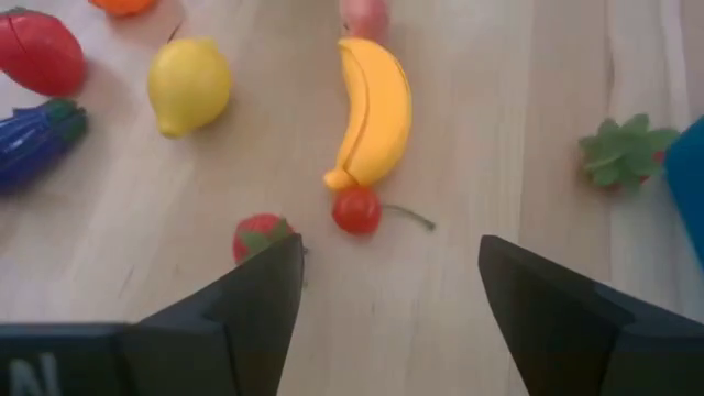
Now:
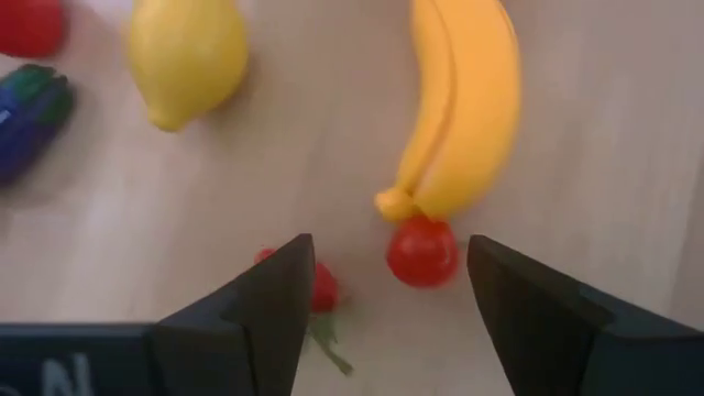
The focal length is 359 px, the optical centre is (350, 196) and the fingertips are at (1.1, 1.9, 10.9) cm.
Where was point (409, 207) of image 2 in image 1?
[346, 178]
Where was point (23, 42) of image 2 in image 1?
[52, 81]
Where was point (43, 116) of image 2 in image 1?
[67, 134]
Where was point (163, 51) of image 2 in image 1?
[175, 80]
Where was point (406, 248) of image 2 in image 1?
[346, 206]
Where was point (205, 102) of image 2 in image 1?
[200, 119]
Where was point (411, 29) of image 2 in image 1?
[343, 77]
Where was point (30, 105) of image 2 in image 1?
[58, 125]
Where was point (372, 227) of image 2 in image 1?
[321, 198]
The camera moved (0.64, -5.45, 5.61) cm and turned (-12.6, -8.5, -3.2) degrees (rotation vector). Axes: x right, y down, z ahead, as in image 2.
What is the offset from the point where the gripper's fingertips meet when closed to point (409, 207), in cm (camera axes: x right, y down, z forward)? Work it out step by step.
Match in image 1: (346, 178)
Lens distortion: small
Corrected for the turn = (346, 178) rotated by (12.6, 8.5, 3.2) degrees = (404, 97)
Shift in y = 97 - 207 = -110 px
Pixels from centre = 97 - 196 = -99 px
Depth = (focal length * move down - pixels from centre * move ahead) / shift = (359 * (-5.45) - (-99) * 5.61) / (-110) = (-1956.55 - (-555.39)) / (-110) = -1401.16 / (-110) = 12.7 cm
Right of the camera = (x - centre x) * depth / focal length = (409 - 350) * 12.7 / 359 = 2.1 cm
Down from the camera = (y - centre y) * depth / focal length = (207 - 196) * 12.7 / 359 = 0.4 cm
From the fingertips = (right, down, depth) - fingertips = (2.1, 0.4, 12.7) - (1.1, 1.9, 10.9) = (1.0, -1.5, 1.8) cm
If I closed now, would that point be between the fingertips? no
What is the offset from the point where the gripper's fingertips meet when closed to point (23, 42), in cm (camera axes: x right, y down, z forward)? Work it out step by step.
Match in image 1: (52, 81)
Lens distortion: small
Corrected for the turn = (52, 81) rotated by (12.6, 8.5, 3.2) degrees = (117, -12)
Shift in x = 117 - 23 = 94 px
Pixels from centre = 117 - 350 = -233 px
Depth = (focal length * move right - pixels from centre * move ahead) / shift = (359 * 0.64 - (-233) * 5.61) / 94 = (229.76 - (-1307.13)) / 94 = 1536.89 / 94 = 16.3 cm
Right of the camera: about -15.0 cm
Down from the camera: about -7.1 cm
From the fingertips = (right, down, depth) - fingertips = (-15.0, -7.1, 16.3) - (1.1, 1.9, 10.9) = (-16.1, -9.0, 5.4) cm
If I closed now, would that point be between the fingertips? no
